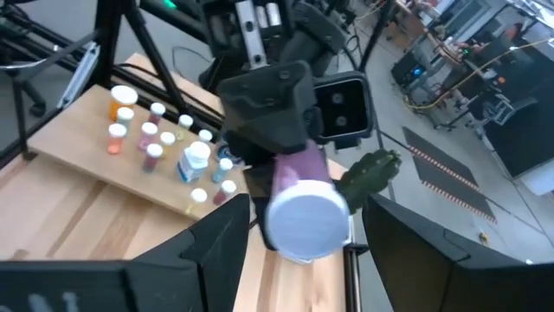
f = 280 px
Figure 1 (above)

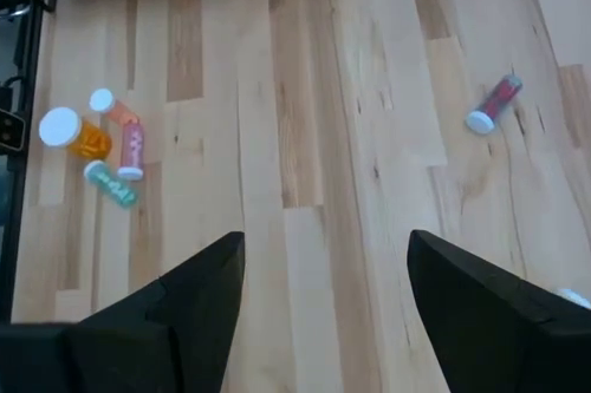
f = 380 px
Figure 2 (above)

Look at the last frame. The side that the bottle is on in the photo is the left.
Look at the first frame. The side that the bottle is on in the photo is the left.
